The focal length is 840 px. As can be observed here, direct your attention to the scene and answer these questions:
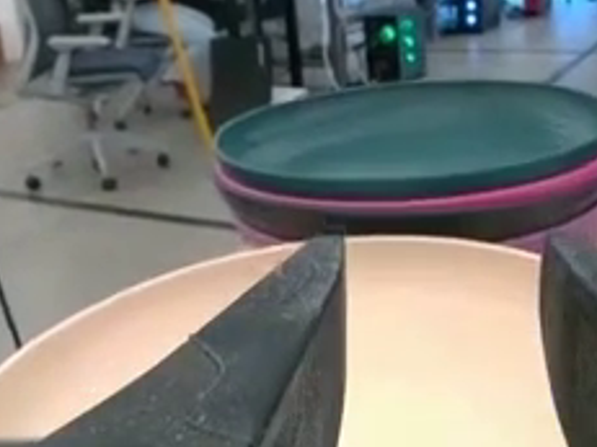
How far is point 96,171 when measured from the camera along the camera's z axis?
4.01 meters

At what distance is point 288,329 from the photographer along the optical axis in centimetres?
8.0

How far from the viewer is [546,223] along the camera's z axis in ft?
1.12

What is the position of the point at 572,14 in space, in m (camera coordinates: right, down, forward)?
(1.910, -1.456, 5.584)

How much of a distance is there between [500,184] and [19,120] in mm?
5020

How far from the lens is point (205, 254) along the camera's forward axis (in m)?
3.06

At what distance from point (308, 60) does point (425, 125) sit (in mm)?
4437

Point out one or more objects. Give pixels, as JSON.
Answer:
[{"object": "beige plate", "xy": [440, 368]}]

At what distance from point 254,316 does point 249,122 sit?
1.197ft

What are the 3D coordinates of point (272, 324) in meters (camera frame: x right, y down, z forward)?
(-0.002, 0.009, 0.082)

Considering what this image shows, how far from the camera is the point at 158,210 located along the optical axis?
139.16 inches

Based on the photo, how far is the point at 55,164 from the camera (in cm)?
417.4

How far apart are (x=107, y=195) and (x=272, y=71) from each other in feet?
4.24

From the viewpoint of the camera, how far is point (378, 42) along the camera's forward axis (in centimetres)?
488.6

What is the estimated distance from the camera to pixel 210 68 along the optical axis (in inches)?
174.69
